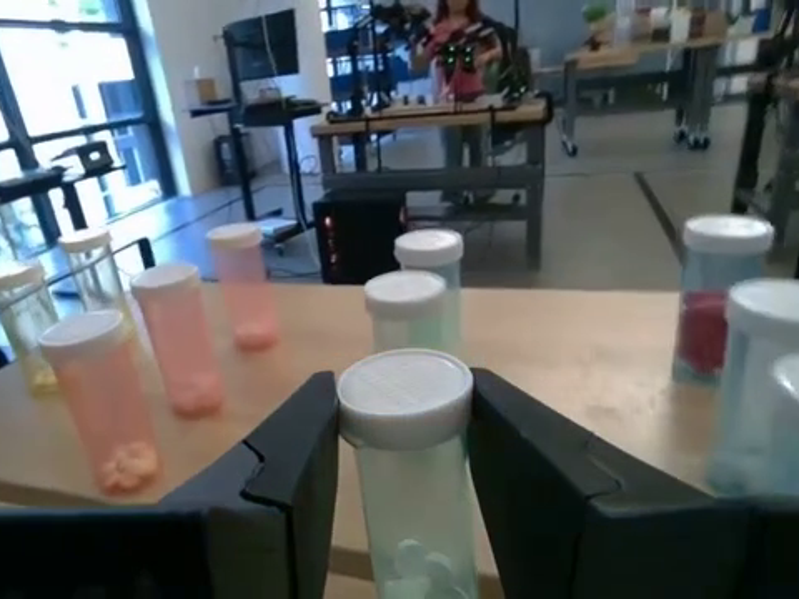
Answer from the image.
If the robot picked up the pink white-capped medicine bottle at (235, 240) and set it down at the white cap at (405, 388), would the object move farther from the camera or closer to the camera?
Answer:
closer
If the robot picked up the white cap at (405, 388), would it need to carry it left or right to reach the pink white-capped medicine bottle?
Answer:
left
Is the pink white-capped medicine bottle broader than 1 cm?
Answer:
yes
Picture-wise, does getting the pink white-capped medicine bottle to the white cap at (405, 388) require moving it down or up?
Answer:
down
